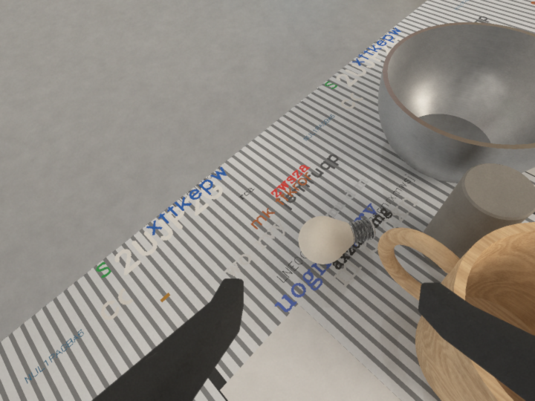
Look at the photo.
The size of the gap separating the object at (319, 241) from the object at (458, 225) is 3.7 cm.
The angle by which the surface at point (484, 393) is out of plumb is 2°.
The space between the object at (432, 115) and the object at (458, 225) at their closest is 1.7 cm.
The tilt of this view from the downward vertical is 33°.
